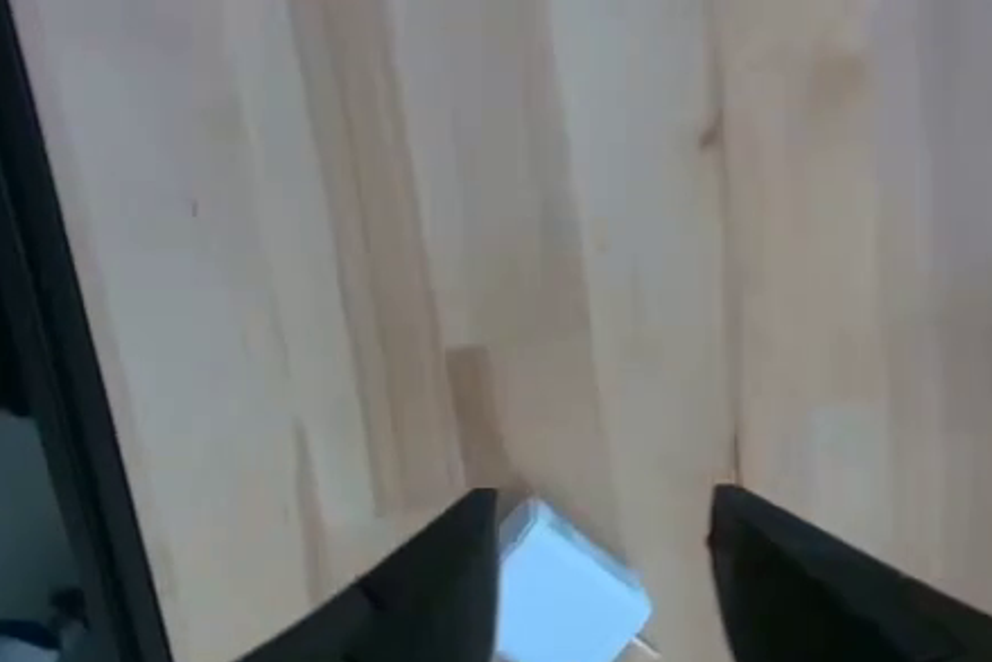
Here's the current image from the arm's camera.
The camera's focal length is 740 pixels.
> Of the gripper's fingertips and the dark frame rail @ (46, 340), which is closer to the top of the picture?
The dark frame rail @ (46, 340) is closer to the top edge than the gripper's fingertips.
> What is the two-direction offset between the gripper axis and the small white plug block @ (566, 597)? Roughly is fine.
Move 1 cm left and 7 cm down.
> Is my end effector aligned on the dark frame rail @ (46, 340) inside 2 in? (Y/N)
N
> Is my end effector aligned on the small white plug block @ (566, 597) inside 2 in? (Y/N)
N
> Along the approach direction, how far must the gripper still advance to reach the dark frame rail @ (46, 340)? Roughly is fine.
I'd say 10 cm.
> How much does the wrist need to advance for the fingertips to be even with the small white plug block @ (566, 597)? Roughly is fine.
8 cm or so.
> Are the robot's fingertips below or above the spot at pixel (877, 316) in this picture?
The robot's fingertips appear below the spot at pixel (877, 316) in the picture.
